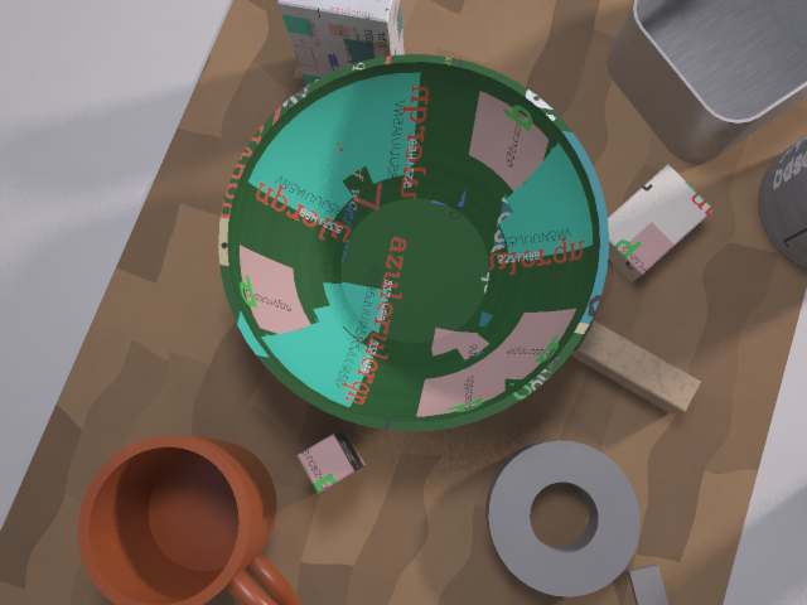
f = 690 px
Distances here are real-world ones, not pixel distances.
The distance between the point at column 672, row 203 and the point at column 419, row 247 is 13.0 cm.
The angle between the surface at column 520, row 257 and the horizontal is 50 degrees.
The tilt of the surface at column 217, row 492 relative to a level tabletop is 0 degrees.
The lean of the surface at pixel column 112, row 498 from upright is 1 degree.
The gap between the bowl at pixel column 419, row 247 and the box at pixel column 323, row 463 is 1.3 cm.
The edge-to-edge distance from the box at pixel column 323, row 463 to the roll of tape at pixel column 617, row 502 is 6.2 cm.
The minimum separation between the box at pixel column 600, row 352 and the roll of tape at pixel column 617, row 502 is 3.7 cm.
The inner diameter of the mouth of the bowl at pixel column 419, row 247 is 16.0 cm.
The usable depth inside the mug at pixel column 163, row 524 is 5.7 cm.
